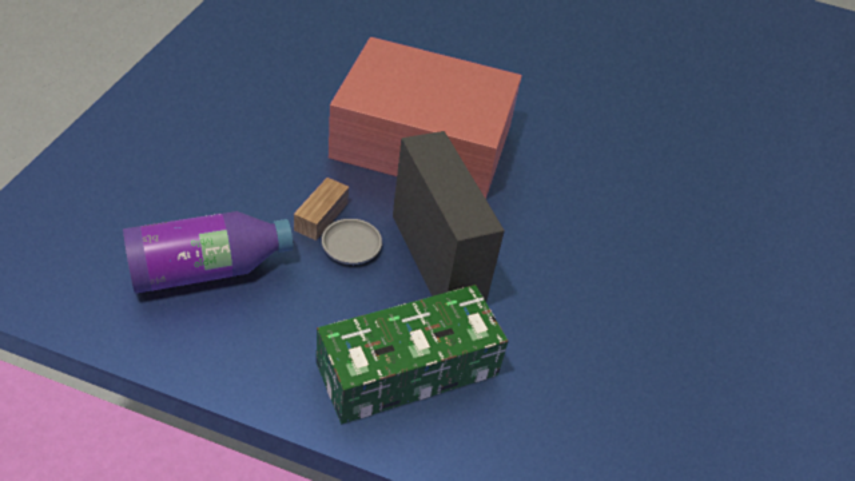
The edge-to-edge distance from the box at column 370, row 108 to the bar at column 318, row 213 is 0.053 metres.
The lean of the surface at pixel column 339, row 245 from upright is 90°.
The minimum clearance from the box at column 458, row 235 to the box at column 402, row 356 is 0.009 metres.
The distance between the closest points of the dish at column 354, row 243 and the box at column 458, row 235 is 0.024 metres.
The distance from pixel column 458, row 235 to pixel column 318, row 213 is 0.179 metres.
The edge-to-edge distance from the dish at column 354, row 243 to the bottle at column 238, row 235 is 0.032 metres.
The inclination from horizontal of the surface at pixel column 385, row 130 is 90°.
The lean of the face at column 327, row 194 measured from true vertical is 90°.
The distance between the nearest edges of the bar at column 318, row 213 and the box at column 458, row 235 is 0.049 metres.
